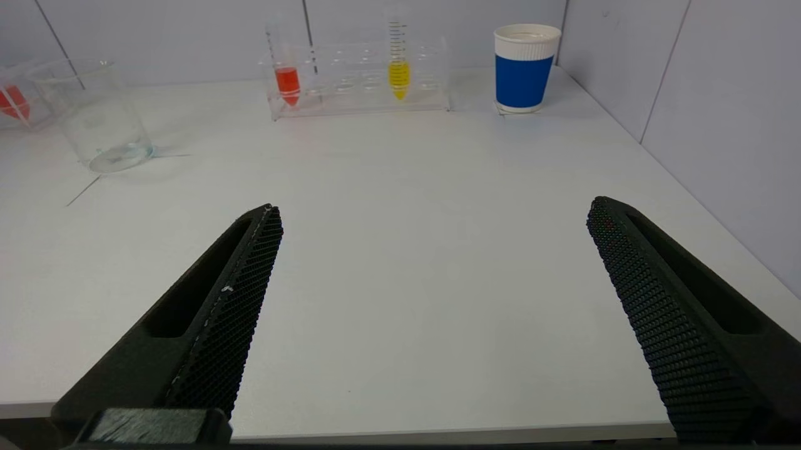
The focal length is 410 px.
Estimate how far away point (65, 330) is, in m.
0.278
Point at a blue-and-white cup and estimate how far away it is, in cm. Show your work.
Location: (527, 41)
Edge pixels: (495, 68), (550, 68)
Size in pixels = 550 - 495 = 55 px
True size ≈ 6.4 cm
Depth = focal length · true size / size in pixels = 410 · 6.4 / 55 = 47.7 cm
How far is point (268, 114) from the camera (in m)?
0.558
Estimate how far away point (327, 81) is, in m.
0.546
